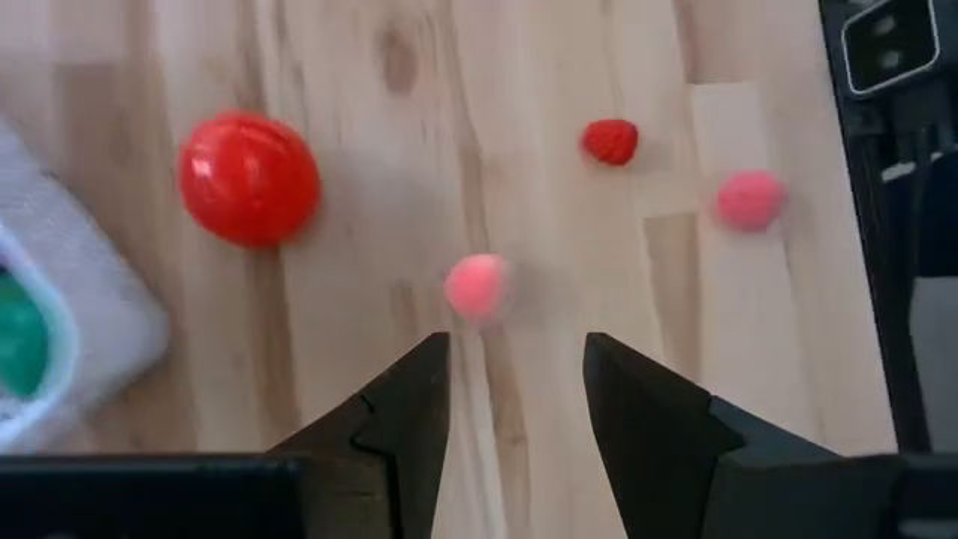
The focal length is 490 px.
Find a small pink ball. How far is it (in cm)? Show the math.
Position in the image: (476, 282)
Edges: (476, 255), (476, 321)
Span in the image = 321 − 255 = 66 px
True span ≈ 3.0 cm
Depth = focal length × true span / span in the image = 490 × 3.0 / 66 = 22.3 cm
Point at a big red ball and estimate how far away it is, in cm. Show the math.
Position in the image: (247, 165)
Edges: (212, 232), (284, 125)
Span in the image = √((284 − 212)² + (232 − 125)²) = 129 px
True span ≈ 5.2 cm
Depth = focal length × true span / span in the image = 490 × 5.2 / 129 = 19.8 cm
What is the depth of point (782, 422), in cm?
26.3
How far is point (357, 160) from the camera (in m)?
0.23
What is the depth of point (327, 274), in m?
0.23
